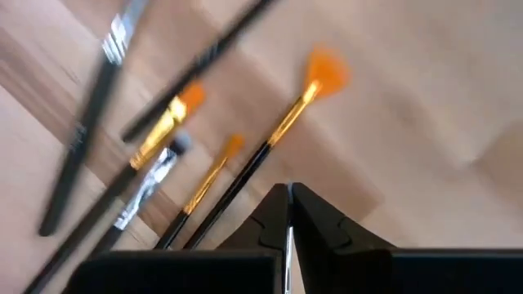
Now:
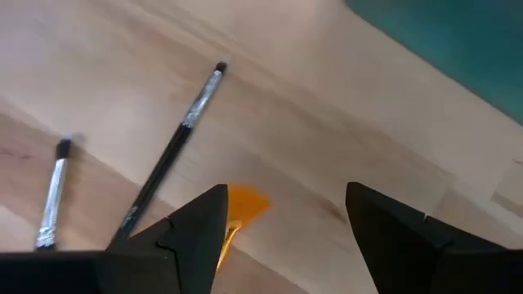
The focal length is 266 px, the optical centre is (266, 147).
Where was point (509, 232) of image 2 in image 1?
out of view
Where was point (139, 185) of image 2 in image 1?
[220, 30]
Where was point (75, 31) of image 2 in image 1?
out of view
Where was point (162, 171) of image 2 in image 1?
[247, 22]
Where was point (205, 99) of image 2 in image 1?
out of view
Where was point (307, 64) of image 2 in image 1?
out of view
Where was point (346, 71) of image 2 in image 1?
out of view
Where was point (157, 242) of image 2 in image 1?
on the gripper
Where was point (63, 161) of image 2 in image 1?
out of view
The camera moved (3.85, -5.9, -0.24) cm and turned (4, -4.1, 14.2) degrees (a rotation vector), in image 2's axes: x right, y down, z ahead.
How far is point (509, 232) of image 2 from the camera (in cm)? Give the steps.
Same point in image 1: out of view, so can't triangulate
Depth by eye: about 13.3 cm
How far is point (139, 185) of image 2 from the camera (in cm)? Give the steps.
Same point in image 1: (220, 30)
Lens distortion: small
Without the rotation = (220, 30) rotated by (-4, 4.1, -14.2) degrees = (216, 65)
Parallax in y = 65 - 185 = -120 px
Pixels from centre = 65 - 147 = -82 px
Depth = (focal length * move down - pixels from centre * move ahead) / parallax = (266 * (-5.9) - (-82) * (-0.24)) / (-120) = (-1569.4 - 19.68) / (-120) = -1589.08 / (-120) = 13.2 cm
